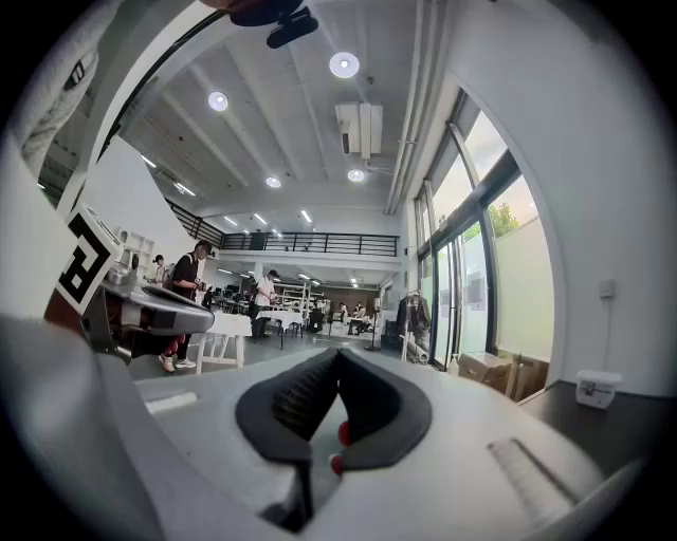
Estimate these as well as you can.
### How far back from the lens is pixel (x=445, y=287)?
Depth: 2.62 m.

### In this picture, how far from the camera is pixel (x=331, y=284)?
Around 6.77 m.

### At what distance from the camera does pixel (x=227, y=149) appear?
3.68 m from the camera.

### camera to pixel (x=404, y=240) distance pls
Approximately 4.63 m.

